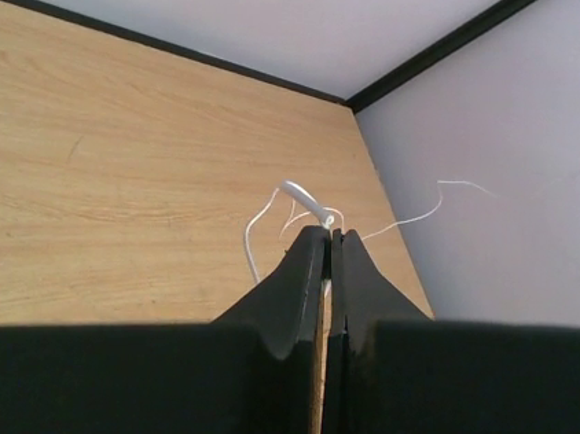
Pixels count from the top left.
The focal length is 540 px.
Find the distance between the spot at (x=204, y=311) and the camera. 23.5 inches
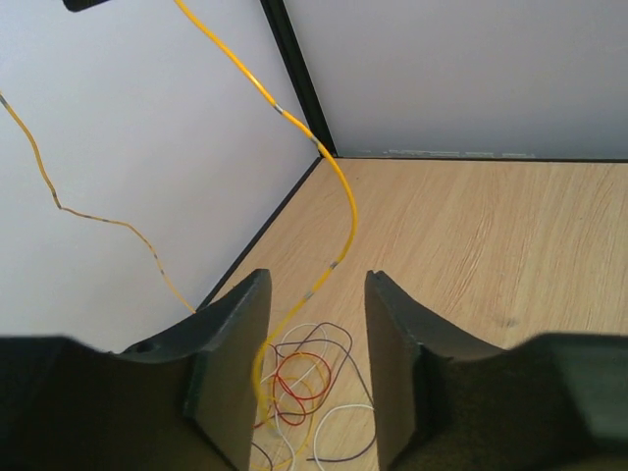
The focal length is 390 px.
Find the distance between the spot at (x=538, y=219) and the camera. 20.6 inches
